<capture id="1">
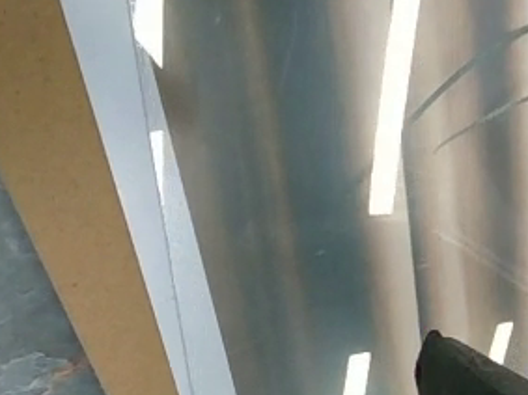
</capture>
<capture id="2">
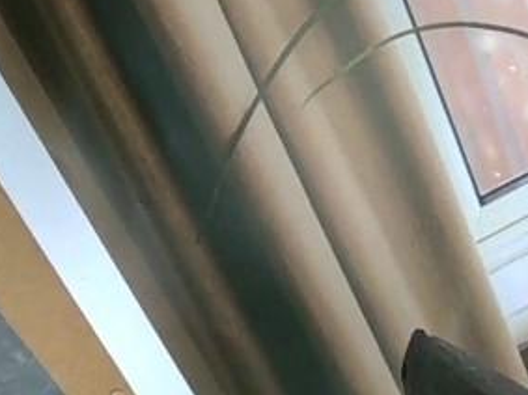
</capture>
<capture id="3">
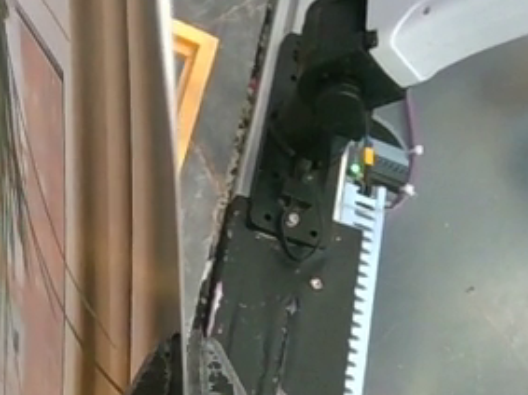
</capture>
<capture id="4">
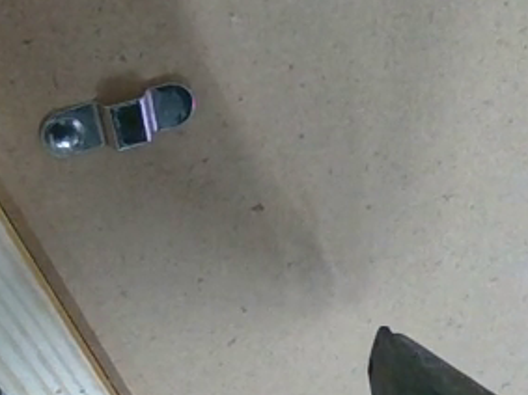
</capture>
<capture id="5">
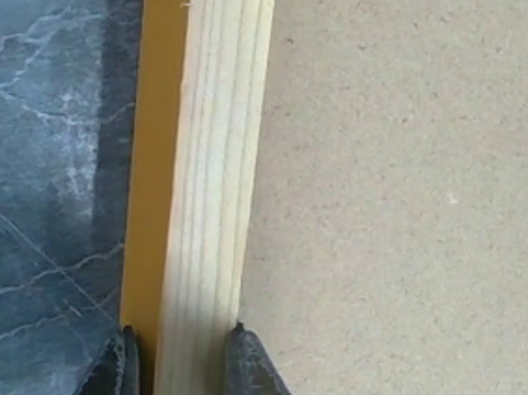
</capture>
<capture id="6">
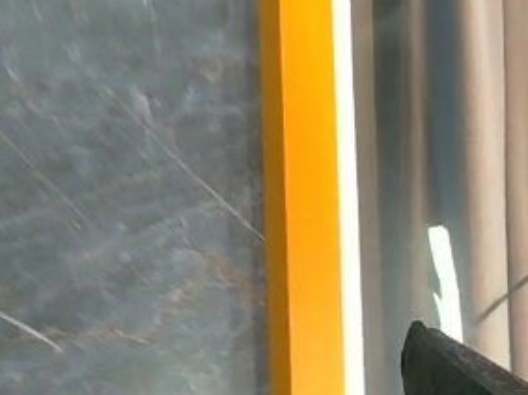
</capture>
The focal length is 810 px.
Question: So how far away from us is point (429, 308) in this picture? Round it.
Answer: 0.31 metres.

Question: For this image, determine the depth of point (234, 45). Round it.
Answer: 0.30 metres.

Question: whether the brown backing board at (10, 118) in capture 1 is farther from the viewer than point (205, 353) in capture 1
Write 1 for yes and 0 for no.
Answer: 0

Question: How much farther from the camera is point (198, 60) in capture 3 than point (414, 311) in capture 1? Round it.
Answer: 0.42 metres.

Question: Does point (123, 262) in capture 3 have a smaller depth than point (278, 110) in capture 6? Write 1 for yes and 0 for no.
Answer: 1

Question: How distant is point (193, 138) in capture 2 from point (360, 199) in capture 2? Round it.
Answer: 0.06 metres.

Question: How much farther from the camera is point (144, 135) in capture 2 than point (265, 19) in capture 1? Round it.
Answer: 0.04 metres.

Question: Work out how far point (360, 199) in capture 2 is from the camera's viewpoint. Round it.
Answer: 0.26 metres.

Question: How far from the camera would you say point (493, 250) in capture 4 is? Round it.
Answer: 0.18 metres.

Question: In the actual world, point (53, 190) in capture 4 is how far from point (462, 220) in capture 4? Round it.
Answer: 0.09 metres.

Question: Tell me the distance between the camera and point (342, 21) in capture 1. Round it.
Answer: 0.21 metres.

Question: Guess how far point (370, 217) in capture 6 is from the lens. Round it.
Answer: 0.31 metres.

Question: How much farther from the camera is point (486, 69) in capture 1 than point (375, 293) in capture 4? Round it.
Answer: 0.06 metres.

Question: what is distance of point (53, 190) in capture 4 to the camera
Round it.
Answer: 0.13 metres.

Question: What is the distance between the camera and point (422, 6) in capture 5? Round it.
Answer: 0.16 metres.

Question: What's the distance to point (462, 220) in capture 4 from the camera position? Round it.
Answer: 0.17 metres.

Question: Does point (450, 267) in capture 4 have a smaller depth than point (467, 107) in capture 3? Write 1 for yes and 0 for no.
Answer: 1

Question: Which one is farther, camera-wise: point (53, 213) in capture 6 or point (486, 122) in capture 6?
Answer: Point (486, 122) in capture 6.

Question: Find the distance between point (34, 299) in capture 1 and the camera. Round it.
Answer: 0.24 metres.

